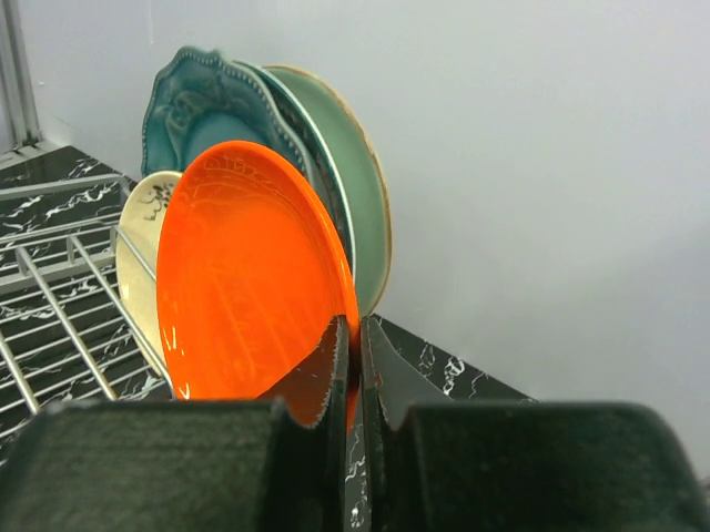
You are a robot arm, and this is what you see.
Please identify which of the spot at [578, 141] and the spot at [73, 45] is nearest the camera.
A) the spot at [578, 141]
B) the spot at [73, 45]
A) the spot at [578, 141]
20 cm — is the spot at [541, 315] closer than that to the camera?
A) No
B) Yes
A) No
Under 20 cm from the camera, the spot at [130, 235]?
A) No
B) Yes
A) No
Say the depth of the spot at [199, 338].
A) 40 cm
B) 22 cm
B) 22 cm
